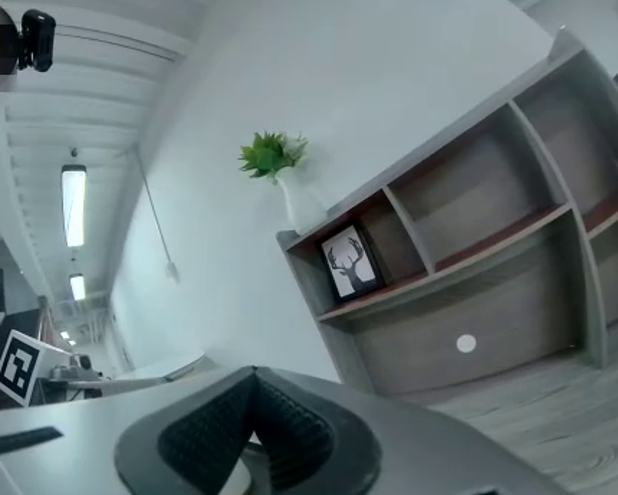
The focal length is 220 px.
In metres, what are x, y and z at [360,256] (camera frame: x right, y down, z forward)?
(0.141, 0.025, 0.606)

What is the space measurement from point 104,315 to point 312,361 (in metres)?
5.206

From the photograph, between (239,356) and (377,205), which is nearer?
(377,205)

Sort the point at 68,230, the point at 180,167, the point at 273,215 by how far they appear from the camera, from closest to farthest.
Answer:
the point at 273,215 → the point at 180,167 → the point at 68,230

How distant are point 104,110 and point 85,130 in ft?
0.801

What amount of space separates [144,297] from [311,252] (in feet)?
6.586

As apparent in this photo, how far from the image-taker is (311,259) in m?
0.674

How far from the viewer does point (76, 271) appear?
91.30 inches

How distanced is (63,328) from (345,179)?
219.41 inches

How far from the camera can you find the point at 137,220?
5.332 feet

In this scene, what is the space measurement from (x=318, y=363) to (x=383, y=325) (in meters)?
0.294

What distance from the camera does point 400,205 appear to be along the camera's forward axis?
462 millimetres

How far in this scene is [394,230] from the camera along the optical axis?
22.87 inches

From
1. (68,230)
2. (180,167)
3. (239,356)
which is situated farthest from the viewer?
(68,230)

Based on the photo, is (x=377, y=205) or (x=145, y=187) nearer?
(x=377, y=205)

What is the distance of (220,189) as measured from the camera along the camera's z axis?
0.934 m

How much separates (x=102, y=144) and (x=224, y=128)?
1.476m

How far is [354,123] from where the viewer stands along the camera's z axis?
1.975ft

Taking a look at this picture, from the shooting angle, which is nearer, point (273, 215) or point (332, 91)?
point (332, 91)

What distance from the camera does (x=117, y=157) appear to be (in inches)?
57.98

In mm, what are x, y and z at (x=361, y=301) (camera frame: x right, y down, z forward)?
(130, 129, 524)

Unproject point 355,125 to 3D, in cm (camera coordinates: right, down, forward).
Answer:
(14.4, -34.9, 60.2)

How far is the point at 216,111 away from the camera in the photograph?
0.902 meters
